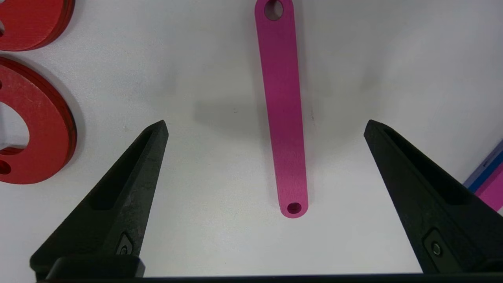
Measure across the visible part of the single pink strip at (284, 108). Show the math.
Actual size ≈ 1.8 cm
Opposite edges: (267, 110), (301, 107)
Size in the image = √((301 − 267)² + (110 − 107)²) = 34 px
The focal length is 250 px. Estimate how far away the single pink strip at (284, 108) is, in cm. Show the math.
Depth = focal length × actual size / size in the image = 250 × 1.8 / 34 = 13.2 cm
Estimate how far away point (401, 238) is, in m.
0.181
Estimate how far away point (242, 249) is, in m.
0.182
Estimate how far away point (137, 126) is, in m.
0.143
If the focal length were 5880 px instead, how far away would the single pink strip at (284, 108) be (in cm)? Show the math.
Depth = focal length × actual size / size in the image = 5880 × 1.8 / 34 = 311.3 cm
